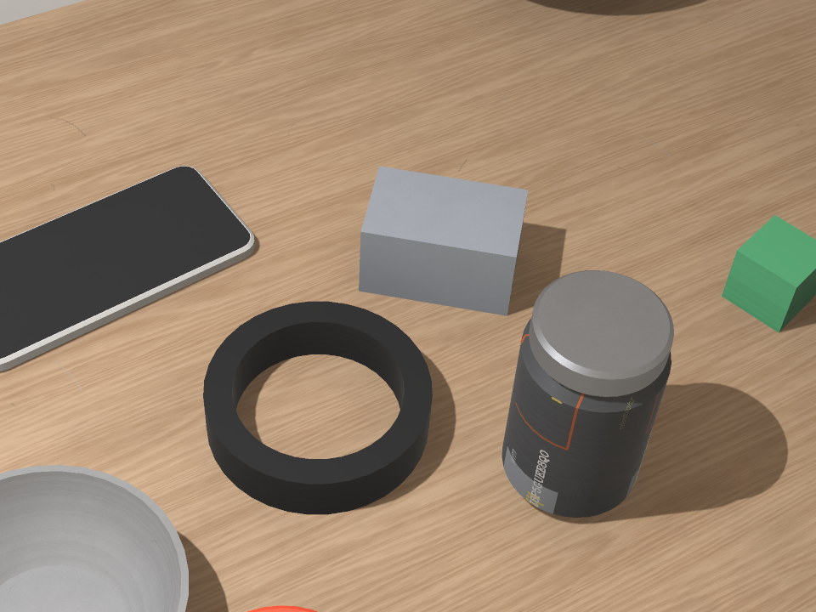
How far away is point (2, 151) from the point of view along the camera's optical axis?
0.74 metres

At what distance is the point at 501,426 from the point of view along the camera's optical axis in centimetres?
64.0

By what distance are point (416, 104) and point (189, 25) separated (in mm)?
146

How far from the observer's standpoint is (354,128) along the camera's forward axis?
765 mm

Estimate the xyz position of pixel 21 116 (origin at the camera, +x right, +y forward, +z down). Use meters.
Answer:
(-0.209, 0.758, -0.103)

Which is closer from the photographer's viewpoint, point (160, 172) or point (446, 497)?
point (446, 497)

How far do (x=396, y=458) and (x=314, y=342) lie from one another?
85 millimetres

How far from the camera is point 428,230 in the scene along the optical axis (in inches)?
25.94

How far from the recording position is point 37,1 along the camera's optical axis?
1025 millimetres

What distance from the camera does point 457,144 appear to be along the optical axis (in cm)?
76.1

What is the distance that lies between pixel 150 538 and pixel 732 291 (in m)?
0.31

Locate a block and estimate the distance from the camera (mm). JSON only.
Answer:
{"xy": [773, 274], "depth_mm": 664}

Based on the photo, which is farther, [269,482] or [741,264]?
[741,264]

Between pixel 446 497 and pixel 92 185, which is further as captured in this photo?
pixel 92 185

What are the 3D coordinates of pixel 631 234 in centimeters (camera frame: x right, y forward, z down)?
(11.5, 72.3, -3.7)

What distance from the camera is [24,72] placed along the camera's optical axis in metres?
0.78

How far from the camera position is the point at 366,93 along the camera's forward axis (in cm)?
78.4

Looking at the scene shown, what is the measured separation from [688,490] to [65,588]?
0.889 feet
